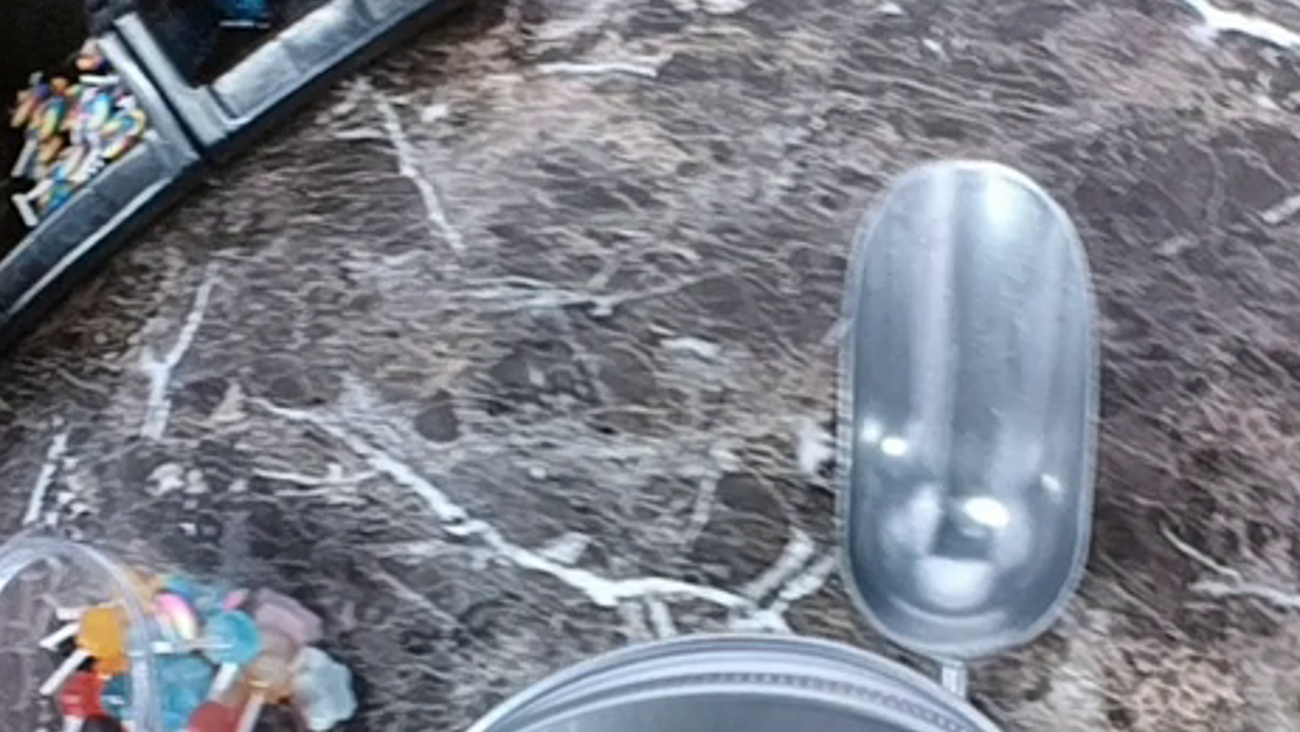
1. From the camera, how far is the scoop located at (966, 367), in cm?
20.5 cm.
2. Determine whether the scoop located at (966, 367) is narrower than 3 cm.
No.
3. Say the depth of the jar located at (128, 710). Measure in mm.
217 mm.
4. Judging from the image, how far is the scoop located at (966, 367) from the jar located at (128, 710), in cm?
22.7 cm.
